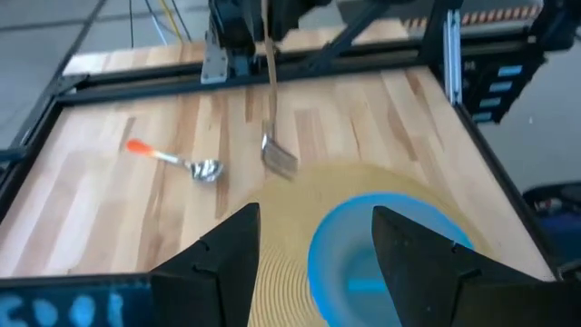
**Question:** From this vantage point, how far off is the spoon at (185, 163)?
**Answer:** Approximately 18 in.

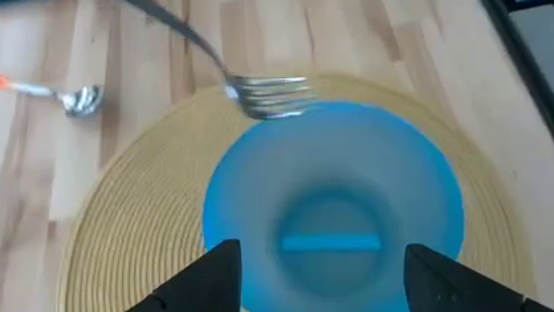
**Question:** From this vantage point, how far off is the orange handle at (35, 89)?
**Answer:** Approximately 19 in.

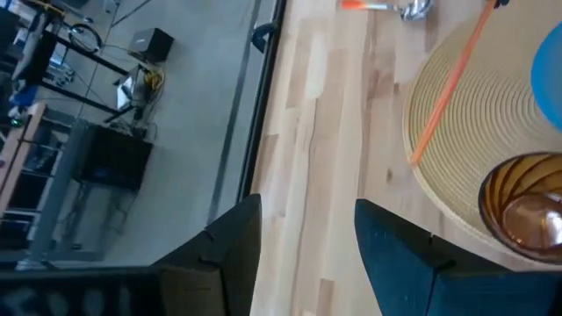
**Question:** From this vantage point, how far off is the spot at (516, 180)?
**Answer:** Approximately 10 in.

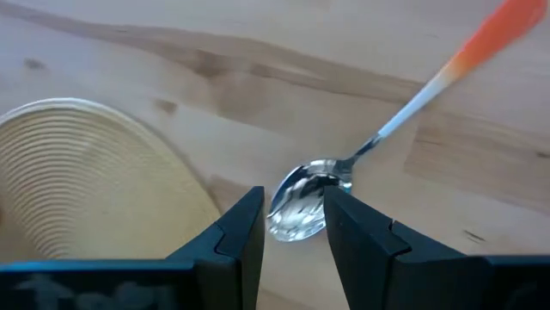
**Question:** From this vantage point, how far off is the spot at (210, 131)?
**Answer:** Approximately 8 in.

